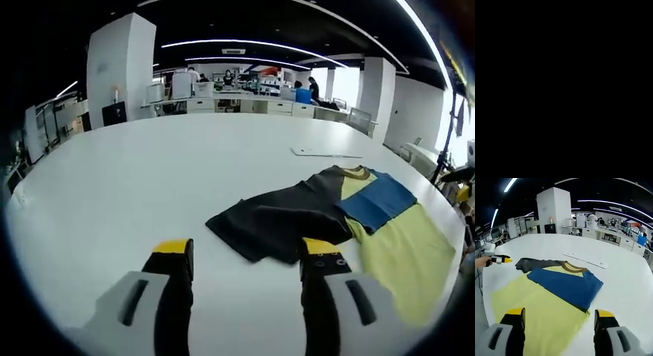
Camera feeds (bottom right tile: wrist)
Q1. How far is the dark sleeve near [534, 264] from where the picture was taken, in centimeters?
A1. It's about 43.6 cm away.

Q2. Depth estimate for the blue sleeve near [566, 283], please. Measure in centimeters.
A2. 30.2 cm.

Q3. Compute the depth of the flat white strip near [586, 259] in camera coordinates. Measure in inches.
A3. It's 18.6 in away.

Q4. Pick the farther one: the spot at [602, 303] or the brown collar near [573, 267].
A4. I think the brown collar near [573, 267].

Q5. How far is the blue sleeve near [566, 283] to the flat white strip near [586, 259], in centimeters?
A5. Somewhere around 24.1 cm.

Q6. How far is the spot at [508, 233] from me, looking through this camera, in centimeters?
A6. 435.4 cm.

